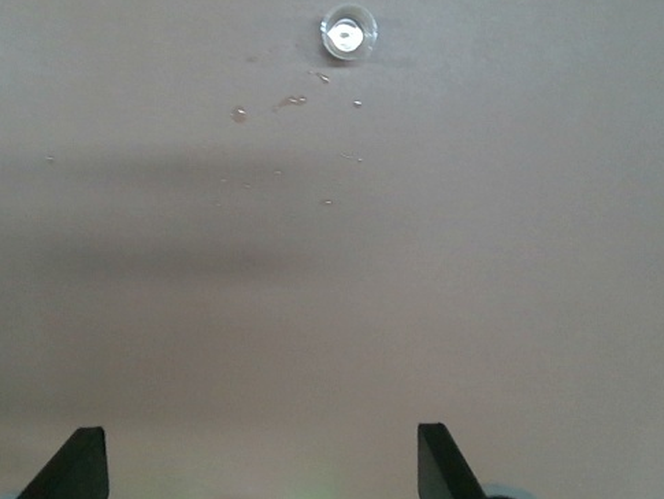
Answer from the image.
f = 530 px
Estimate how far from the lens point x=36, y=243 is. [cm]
59.7 cm
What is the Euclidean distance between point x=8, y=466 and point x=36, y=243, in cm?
32.3 cm
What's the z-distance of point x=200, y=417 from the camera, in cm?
67.0 cm
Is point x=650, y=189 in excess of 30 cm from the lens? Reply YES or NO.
YES
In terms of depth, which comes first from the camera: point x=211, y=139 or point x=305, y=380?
point x=211, y=139
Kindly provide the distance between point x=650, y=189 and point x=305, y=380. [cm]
45.0 cm
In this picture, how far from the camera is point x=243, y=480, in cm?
70.0 cm
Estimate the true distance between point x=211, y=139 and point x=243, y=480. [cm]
44.6 cm
